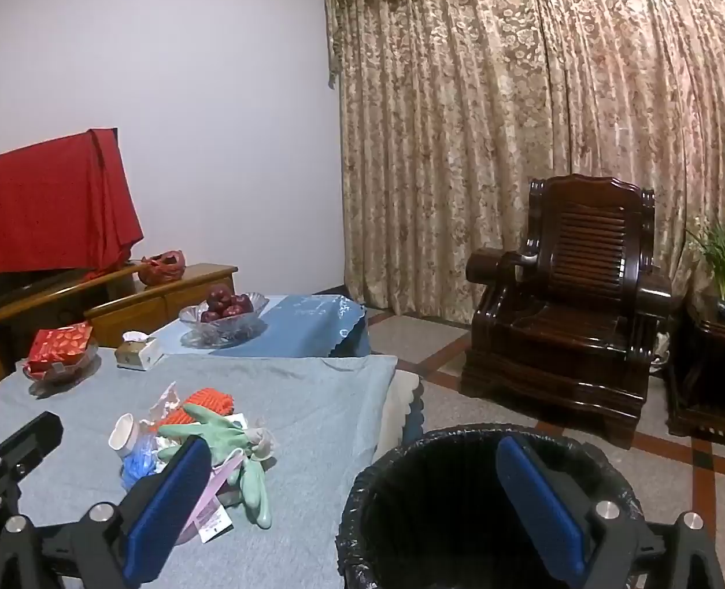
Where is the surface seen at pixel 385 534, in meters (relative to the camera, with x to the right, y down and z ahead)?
(0.030, 0.285, 0.355)

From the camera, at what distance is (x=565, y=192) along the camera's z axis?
1.599 m

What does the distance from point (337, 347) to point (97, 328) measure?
3.479ft

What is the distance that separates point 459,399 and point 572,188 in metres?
1.235

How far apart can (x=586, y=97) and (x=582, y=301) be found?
1.134m

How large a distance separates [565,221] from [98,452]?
2.015 m

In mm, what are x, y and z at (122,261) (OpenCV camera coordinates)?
(-1090, -182, 1354)

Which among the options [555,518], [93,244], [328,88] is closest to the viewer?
[555,518]

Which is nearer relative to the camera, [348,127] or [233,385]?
[233,385]

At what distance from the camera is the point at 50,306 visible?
3.509ft

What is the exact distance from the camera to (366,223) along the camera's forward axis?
2772 millimetres

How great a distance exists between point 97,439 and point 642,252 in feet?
6.776

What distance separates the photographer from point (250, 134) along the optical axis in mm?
2136

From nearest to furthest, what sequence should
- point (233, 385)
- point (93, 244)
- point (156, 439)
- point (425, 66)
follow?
point (156, 439), point (233, 385), point (93, 244), point (425, 66)

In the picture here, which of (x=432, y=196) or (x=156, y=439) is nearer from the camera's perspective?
(x=156, y=439)

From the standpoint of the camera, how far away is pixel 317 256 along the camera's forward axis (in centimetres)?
274.7

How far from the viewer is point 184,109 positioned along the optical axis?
5.709 feet

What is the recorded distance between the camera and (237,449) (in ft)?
1.228

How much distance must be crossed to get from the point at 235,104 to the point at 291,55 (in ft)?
2.317

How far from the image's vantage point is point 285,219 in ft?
8.098

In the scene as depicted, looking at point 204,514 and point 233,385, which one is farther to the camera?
point 233,385

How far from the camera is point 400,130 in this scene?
2360 mm

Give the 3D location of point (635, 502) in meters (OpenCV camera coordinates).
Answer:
(0.319, 0.224, 0.262)
